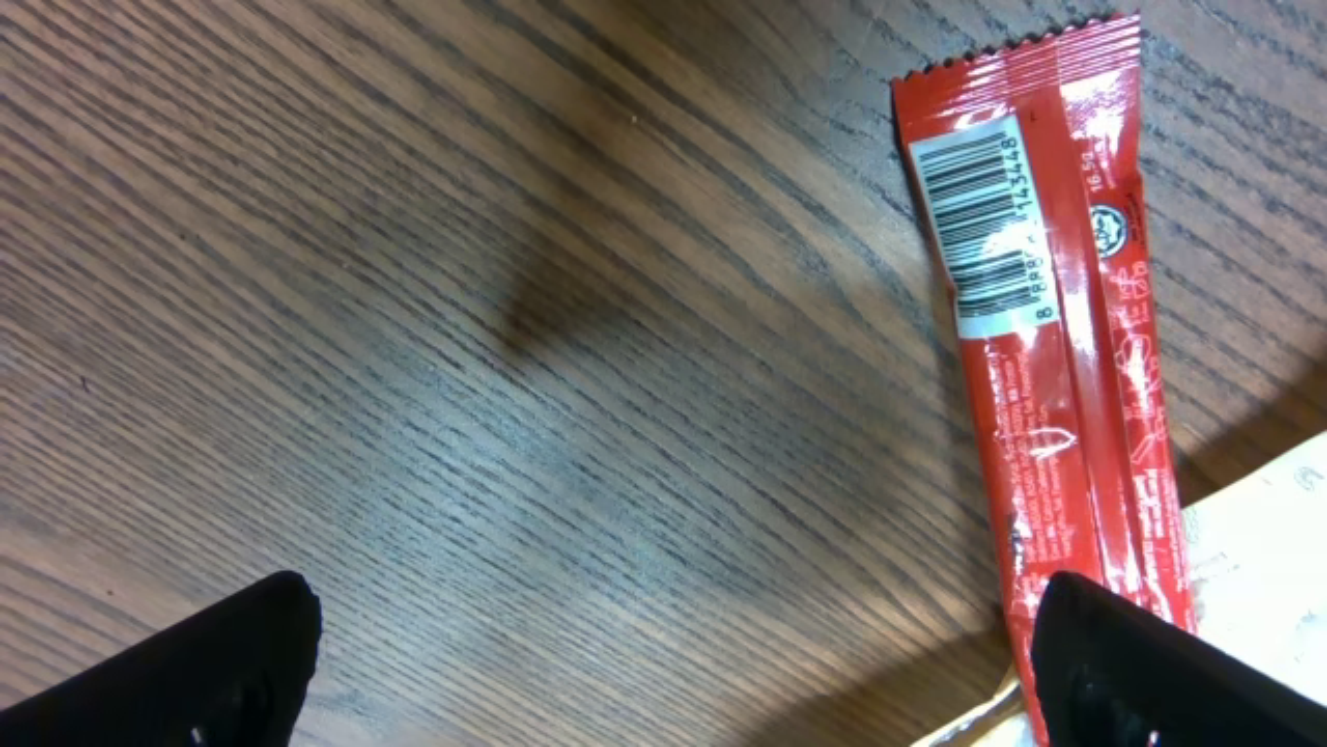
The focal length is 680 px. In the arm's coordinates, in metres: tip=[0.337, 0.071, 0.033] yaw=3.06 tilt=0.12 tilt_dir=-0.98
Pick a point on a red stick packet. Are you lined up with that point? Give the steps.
Red stick packet: at (1021, 123)
Where the gripper would land: (678, 471)
Gap right in the picture ≈ 0.052 m
Gap up in the picture ≈ 0.065 m
Picture right, in the arm's axes = (cos(yaw), sin(yaw)) = (cos(3.06), sin(3.06)) = (-0.997, 0.082)
Picture up, in the arm's axes = (-sin(yaw), cos(yaw)) = (-0.082, -0.997)
Move = gap right × picture right + gap up × picture up = 0.052 × (-0.997, 0.082) + 0.065 × (-0.082, -0.997) = (-0.057, -0.061) m
Goal = tip + move = (0.337, 0.071) + (-0.057, -0.061) = (0.280, 0.010) m
Distance to move = √((-0.057)² + (-0.061)²) = 0.083 m
Lined up (within 0.02 m)? 0.083 ≥ 0.02, so no
